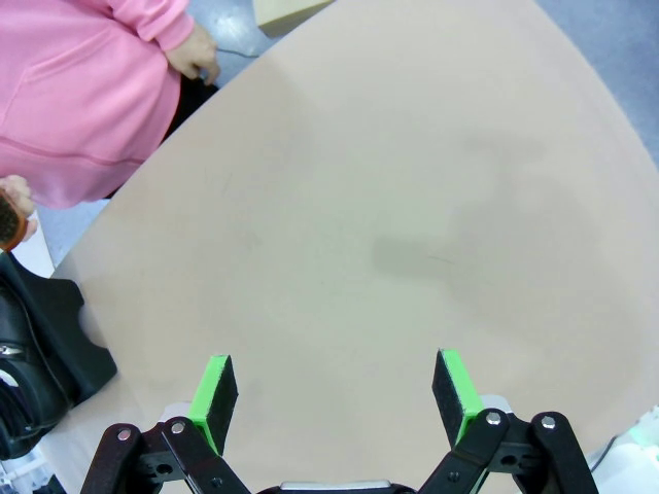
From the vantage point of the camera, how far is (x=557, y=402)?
0.323m

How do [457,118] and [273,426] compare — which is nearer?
[457,118]

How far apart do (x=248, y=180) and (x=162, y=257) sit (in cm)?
15.5

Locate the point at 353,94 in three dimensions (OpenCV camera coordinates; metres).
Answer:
(0.025, -0.168, 0.367)

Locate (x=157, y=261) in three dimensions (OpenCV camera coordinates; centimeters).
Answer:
(-22.2, 0.9, 44.7)

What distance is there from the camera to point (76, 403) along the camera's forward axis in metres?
0.429

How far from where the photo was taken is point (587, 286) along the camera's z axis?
31.2cm

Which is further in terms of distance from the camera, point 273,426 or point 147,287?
point 147,287

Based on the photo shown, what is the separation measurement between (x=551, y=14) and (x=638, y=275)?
128.3cm

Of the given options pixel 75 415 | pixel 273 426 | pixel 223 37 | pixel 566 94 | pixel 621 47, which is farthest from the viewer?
pixel 223 37

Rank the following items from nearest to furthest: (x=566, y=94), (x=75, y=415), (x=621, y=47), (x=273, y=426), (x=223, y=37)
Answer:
(x=566, y=94), (x=273, y=426), (x=75, y=415), (x=621, y=47), (x=223, y=37)

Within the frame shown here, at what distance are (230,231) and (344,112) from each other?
0.182 m

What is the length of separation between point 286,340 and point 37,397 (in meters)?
0.361

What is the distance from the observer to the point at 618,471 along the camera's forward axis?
14.18 inches

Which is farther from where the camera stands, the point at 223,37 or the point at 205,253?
the point at 223,37

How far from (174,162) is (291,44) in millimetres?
202

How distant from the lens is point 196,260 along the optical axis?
1.408 feet

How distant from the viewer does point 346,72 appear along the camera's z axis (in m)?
0.368

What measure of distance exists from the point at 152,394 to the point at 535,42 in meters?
0.652

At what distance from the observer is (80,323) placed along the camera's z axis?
1.620 ft

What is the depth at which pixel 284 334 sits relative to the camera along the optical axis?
0.402 meters

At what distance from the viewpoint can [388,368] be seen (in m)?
0.373

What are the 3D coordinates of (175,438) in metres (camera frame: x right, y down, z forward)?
(-0.043, 0.051, 0.089)
